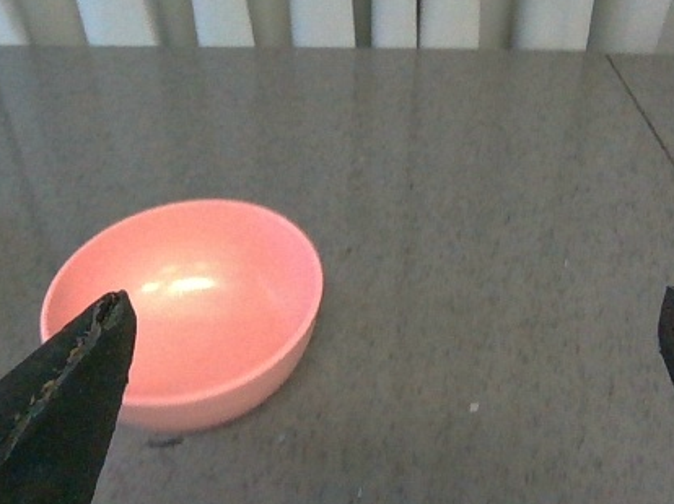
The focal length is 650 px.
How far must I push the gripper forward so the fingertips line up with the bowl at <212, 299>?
Around 20.6 cm to go.

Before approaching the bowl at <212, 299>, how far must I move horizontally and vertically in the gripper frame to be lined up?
The gripper should go 7.3 cm to the left and 18.8 cm down.

